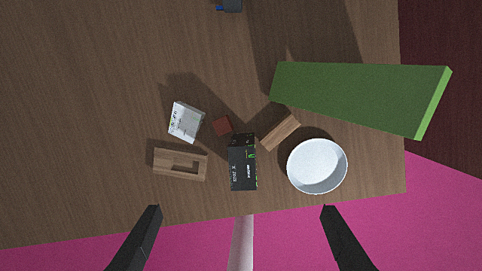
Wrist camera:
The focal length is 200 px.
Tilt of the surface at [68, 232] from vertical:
90 degrees
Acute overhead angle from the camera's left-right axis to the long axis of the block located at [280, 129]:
43 degrees
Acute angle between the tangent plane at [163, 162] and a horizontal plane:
0 degrees
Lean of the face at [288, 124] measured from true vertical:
90 degrees
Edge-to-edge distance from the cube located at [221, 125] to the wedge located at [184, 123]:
2 cm
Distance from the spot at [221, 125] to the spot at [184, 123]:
8 cm
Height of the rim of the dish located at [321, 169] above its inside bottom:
2 cm
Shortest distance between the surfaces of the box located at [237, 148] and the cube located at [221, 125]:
1 cm
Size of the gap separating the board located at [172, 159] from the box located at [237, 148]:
6 cm
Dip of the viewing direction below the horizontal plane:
77 degrees
